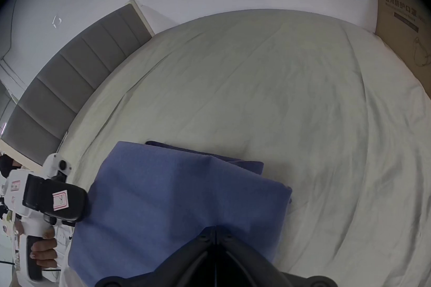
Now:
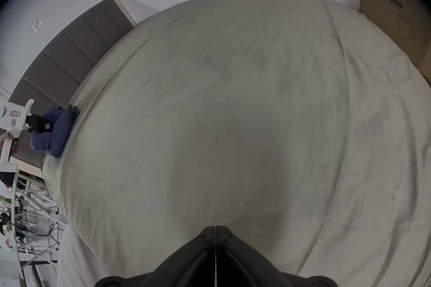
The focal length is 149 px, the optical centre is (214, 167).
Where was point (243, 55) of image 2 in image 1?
[265, 94]
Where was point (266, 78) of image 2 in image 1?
[287, 127]
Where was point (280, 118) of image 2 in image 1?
[296, 178]
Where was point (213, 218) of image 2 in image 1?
hidden
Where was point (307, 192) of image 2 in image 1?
[308, 256]
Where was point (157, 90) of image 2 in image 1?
[173, 121]
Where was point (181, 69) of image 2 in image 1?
[199, 101]
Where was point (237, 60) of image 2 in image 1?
[258, 99]
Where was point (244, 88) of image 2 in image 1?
[263, 137]
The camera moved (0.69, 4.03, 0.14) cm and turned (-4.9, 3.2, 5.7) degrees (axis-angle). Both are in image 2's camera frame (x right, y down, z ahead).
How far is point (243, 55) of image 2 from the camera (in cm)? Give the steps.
Same point in image 1: (265, 94)
Lens distortion: too large to triangulate
Depth by eye: about 17.4 cm
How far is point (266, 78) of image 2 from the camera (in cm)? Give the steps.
Same point in image 1: (287, 127)
Lens distortion: too large to triangulate
Depth by eye: about 15.1 cm
